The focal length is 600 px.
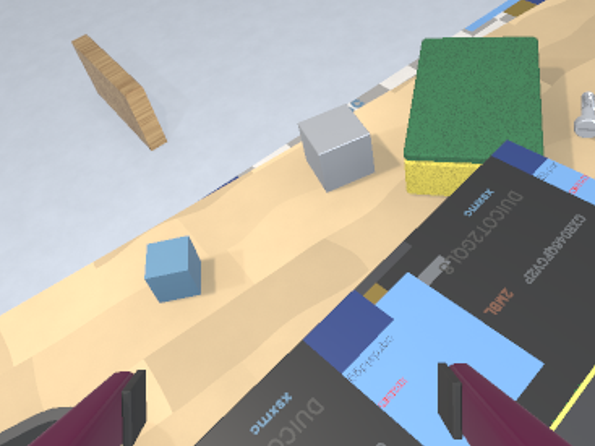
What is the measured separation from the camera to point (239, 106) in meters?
1.716

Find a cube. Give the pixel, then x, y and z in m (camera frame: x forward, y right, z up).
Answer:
(172, 270), at (0.322, -0.066, -0.024)

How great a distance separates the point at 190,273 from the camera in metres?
0.324

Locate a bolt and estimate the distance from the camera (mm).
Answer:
(587, 119), 350 mm

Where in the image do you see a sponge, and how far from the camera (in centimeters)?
[470,107], 34.5 centimeters

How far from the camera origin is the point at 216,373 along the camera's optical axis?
1.005 feet

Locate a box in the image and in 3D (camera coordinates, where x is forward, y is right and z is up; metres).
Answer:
(576,344), at (0.207, 0.095, -0.041)

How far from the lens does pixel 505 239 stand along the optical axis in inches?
9.39

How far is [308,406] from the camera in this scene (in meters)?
0.210

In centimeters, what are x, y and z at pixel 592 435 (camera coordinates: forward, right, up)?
(18.8, 9.0, -6.4)

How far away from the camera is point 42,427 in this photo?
11.05 inches

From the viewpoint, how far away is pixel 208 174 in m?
1.555

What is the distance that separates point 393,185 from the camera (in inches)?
14.34
